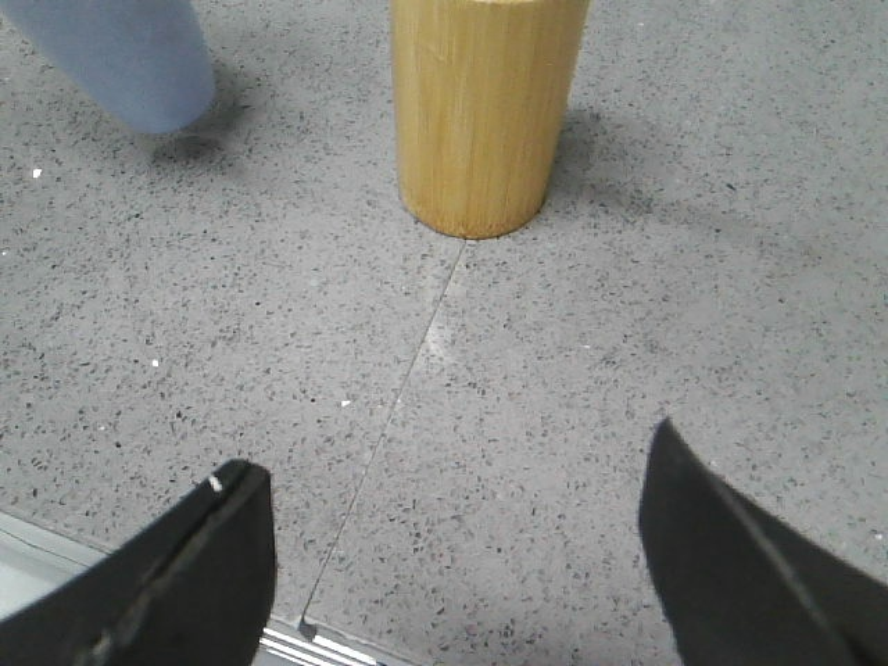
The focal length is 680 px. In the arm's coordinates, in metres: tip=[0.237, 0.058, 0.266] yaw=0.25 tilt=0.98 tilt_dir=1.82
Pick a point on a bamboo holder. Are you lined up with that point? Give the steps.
Bamboo holder: pixel (482, 68)
Where the gripper would land if it went straight down: (458, 662)
Gap right in the picture: about 0.015 m
Gap up in the picture: about 0.190 m
Picture right, in the arm's axes = (cos(yaw), sin(yaw)) = (cos(0.25), sin(0.25)) = (0.969, 0.247)
Picture up, in the arm's axes = (-sin(yaw), cos(yaw)) = (-0.247, 0.969)
Move = gap right * picture right + gap up * picture up = 0.015 * (0.969, 0.247) + 0.190 * (-0.247, 0.969) = (-0.032, 0.188) m
Goal = tip + move = (0.237, 0.058) + (-0.032, 0.188) = (0.205, 0.246) m
Length of the move = sqrt((-0.032)^2 + 0.188^2) = 0.191 m
Lined up (within 0.02 m)? 0.191 >= 0.02, so no
